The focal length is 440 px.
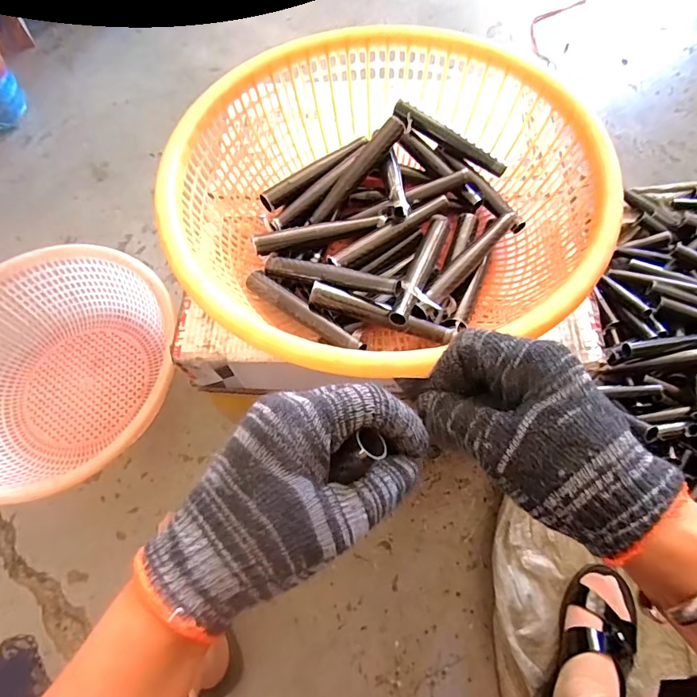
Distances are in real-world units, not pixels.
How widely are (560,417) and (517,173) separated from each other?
1.277 feet

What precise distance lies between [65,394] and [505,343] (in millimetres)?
796

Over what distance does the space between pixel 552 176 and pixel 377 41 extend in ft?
0.796

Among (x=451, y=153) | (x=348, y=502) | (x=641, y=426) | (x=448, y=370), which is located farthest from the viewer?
(x=641, y=426)

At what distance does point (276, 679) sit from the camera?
592 mm

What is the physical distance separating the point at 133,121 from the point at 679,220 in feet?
3.783

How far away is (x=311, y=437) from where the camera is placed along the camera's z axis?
187mm

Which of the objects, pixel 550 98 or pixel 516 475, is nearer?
pixel 516 475

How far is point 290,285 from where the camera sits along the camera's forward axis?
0.489 meters

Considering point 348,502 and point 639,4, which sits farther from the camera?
point 639,4

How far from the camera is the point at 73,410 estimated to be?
2.490 ft

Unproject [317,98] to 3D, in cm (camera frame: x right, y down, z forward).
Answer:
(-3.7, -29.4, 52.0)

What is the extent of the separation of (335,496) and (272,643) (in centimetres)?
54.5

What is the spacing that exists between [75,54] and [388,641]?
149.5cm

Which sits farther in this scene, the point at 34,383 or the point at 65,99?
the point at 65,99

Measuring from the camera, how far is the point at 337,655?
596 millimetres

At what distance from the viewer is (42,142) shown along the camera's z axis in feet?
3.293

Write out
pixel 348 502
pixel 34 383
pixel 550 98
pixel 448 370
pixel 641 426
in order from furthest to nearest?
pixel 34 383, pixel 641 426, pixel 550 98, pixel 448 370, pixel 348 502

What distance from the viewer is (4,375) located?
2.517ft

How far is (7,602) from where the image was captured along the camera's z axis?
25.22 inches

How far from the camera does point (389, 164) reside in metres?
0.499

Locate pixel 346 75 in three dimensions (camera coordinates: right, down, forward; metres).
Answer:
(-0.002, -0.315, 0.512)

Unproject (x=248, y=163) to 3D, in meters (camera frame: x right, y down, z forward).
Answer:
(-0.115, -0.213, 0.508)
